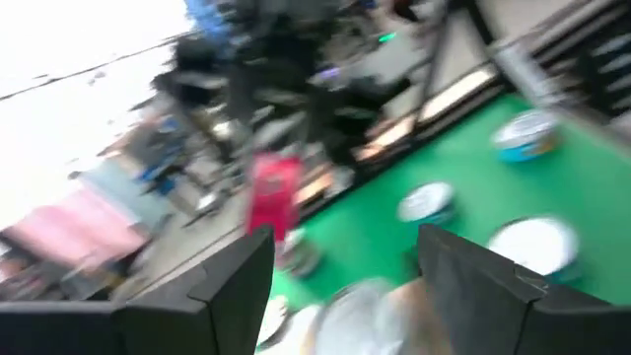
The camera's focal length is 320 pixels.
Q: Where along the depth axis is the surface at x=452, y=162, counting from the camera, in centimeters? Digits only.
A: 58.8
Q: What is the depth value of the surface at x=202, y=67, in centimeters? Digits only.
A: 25.7
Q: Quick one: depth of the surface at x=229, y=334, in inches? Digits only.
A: 2.6
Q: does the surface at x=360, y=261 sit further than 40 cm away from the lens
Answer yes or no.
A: yes
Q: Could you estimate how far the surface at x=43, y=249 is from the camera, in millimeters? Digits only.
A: 4167
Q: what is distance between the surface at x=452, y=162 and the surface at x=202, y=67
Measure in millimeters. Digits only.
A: 479
